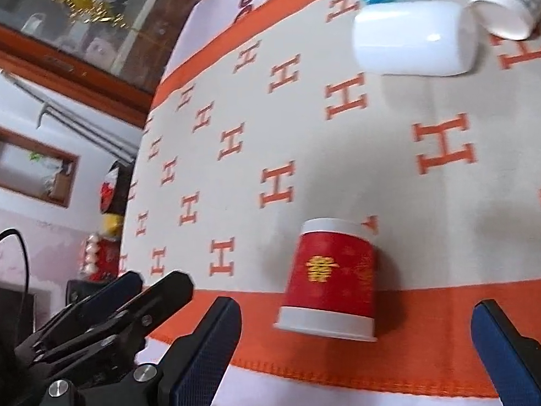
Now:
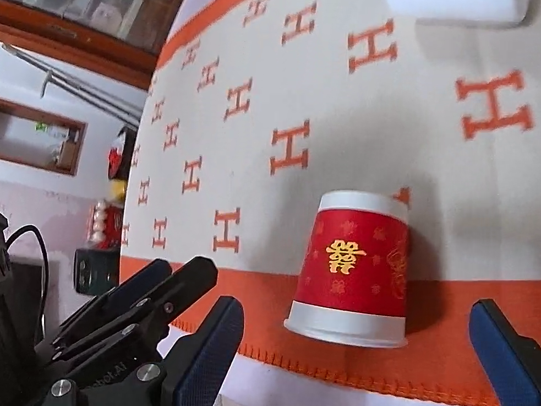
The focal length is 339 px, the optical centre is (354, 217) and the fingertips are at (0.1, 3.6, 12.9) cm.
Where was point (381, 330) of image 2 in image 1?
[353, 327]
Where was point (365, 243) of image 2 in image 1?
[338, 258]
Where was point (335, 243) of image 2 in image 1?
[314, 258]
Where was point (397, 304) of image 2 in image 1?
[364, 306]
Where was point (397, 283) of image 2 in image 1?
[364, 290]
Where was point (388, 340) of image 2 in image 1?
[359, 335]
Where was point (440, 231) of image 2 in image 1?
[401, 250]
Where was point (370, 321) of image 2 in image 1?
[344, 320]
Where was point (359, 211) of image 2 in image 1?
[332, 233]
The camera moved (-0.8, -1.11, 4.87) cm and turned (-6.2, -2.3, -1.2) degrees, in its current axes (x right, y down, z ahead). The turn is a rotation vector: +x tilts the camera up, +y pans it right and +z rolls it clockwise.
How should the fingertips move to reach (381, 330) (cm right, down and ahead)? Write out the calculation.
In image 1: (353, 327)
Lens distortion: small
With the camera's turn undone = (353, 327) rotated by (6.2, 2.3, 1.2) degrees = (365, 288)
Shift in y = 288 − 330 = -42 px
Pixels from centre = 288 − 217 = 71 px
Depth = (focal length × move down − pixels from centre × move ahead) / shift = (339 × (-1.11) − 71 × 4.87) / (-42) = (-376.29 − 345.77) / (-42) = -722.06 / (-42) = 17.2 cm
Right of the camera ≈ 1.4 cm
Down from the camera ≈ 6.0 cm
Offset = (right, down, depth) − fingertips = (1.4, 6.0, 17.2) − (0.1, 3.6, 12.9) = (1.3, 2.4, 4.3) cm
Between the fingers? no
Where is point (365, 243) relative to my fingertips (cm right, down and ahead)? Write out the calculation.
In image 1: (338, 258)
Lens distortion: small
With the camera's turn undone = (338, 258) rotated by (6.2, 2.3, 1.2) degrees = (351, 221)
Shift in y = 221 − 243 = -22 px
Pixels from centre = 221 − 217 = 4 px
Depth = (focal length × move down − pixels from centre × move ahead) / shift = (339 × (-1.11) − 4 × 4.87) / (-22) = (-376.29 − 19.48) / (-22) = -395.77 / (-22) = 18.0 cm
Right of the camera = (x − centre x) × depth / focal length = (365 − 354) × 18.0 / 339 = 0.6 cm
Down from the camera = (y − centre y) × depth / focal length = (243 − 217) × 18.0 / 339 = 1.4 cm
Offset = (right, down, depth) − fingertips = (0.6, 1.4, 18.0) − (0.1, 3.6, 12.9) = (0.5, -2.2, 5.1) cm
Between the fingers? no
